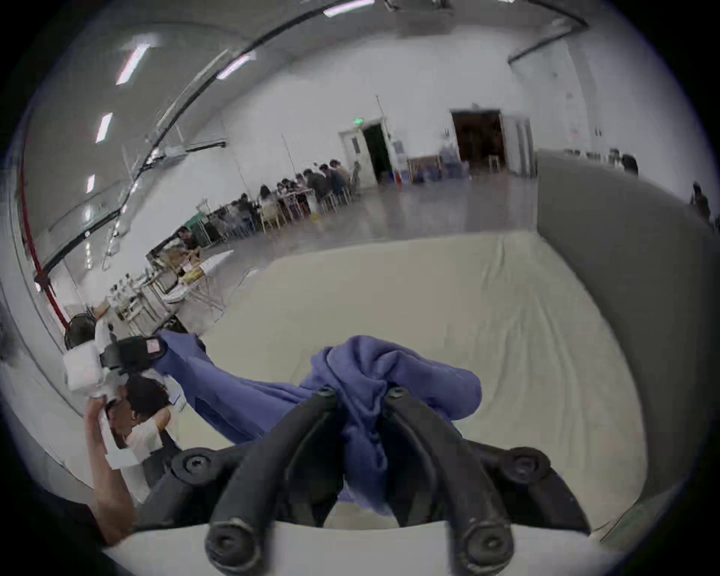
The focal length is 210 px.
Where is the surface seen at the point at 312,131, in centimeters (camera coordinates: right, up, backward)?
(-153.2, 512.0, -561.8)

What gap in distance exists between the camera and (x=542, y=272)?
2.420 ft

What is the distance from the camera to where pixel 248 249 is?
448.6cm

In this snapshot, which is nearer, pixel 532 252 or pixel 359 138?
pixel 532 252

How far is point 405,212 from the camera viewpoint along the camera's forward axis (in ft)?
11.680

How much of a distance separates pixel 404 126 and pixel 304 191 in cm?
364.6

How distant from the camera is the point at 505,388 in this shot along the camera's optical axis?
0.454m

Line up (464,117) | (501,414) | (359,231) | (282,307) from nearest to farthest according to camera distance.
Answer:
(501,414) < (282,307) < (359,231) < (464,117)

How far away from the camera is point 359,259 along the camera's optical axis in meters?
1.287

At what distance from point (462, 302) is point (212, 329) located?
1.359 m

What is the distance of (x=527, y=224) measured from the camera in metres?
2.172

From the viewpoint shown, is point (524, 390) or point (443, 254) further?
point (443, 254)

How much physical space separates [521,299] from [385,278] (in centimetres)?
62.9

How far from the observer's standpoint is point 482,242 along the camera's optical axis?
108.3 centimetres

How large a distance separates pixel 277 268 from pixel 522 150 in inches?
260.06

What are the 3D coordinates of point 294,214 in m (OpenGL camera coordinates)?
(-1.775, 1.996, -5.397)

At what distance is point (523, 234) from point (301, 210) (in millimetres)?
5207

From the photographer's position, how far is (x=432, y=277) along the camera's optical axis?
94.9 cm

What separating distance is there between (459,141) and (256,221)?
21.780ft

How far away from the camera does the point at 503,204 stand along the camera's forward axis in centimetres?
294.3

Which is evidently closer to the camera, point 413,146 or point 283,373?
point 283,373

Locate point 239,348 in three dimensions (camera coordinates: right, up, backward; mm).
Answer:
(-573, -287, -885)

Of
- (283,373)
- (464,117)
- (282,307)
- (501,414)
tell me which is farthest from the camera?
(464,117)
